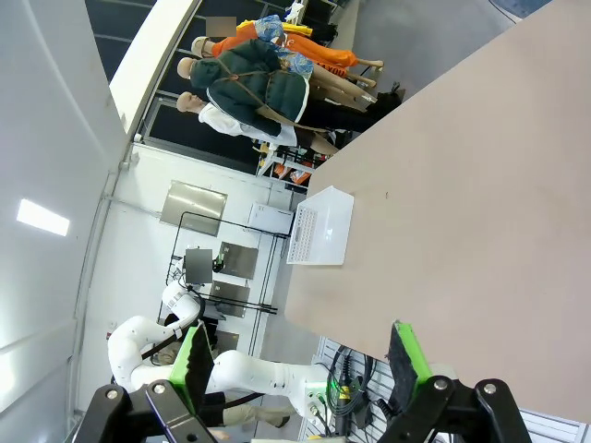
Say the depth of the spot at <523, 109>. roughly 0.402 m
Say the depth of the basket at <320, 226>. roughly 1.077 m
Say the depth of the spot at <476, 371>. roughly 0.393 m
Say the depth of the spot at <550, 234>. roughly 0.334 m
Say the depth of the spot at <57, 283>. roughly 2.783 m
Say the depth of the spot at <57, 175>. roughly 2.288 m
